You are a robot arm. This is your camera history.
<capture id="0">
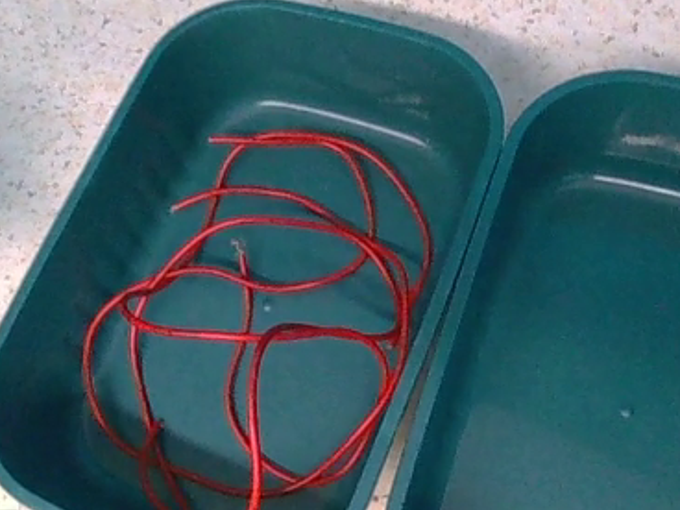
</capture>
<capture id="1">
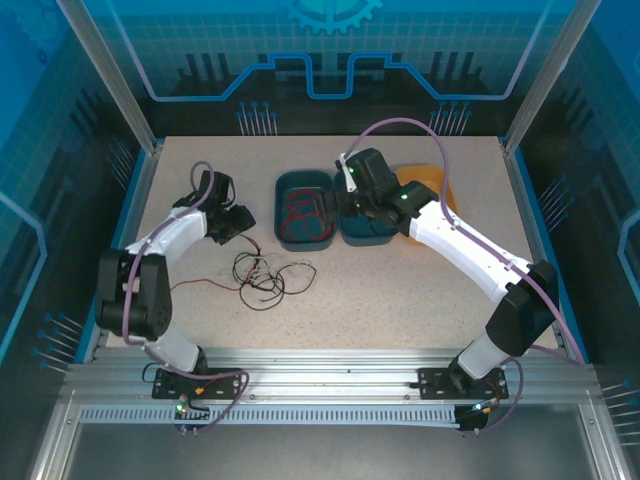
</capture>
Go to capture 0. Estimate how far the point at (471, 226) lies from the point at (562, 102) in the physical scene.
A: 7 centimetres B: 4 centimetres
A
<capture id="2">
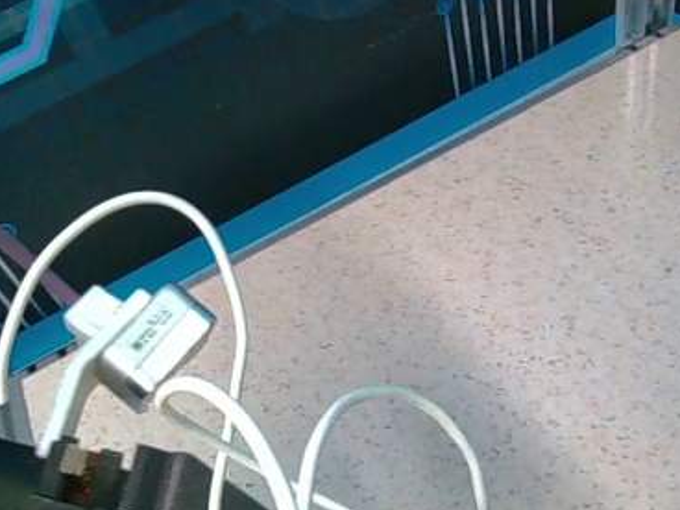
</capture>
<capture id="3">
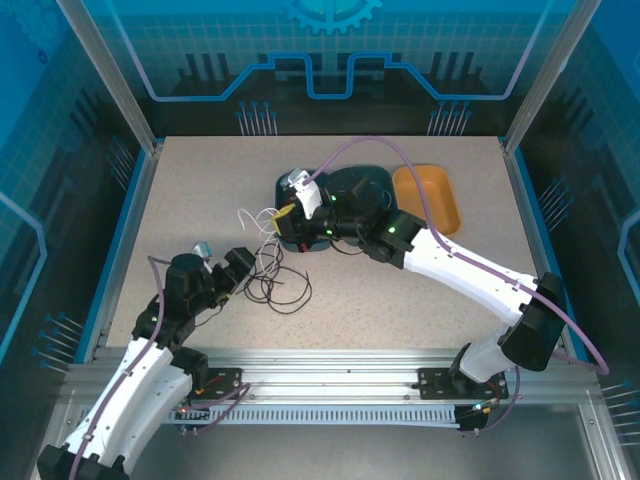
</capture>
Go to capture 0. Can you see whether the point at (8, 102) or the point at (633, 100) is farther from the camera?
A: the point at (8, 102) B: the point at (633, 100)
A
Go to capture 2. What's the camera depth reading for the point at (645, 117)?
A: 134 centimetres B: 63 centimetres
B
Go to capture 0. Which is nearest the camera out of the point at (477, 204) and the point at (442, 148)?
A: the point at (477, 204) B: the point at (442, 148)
A
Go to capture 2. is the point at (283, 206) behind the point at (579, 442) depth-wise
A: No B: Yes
B
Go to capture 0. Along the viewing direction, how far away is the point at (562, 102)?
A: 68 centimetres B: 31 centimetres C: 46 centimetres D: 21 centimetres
B
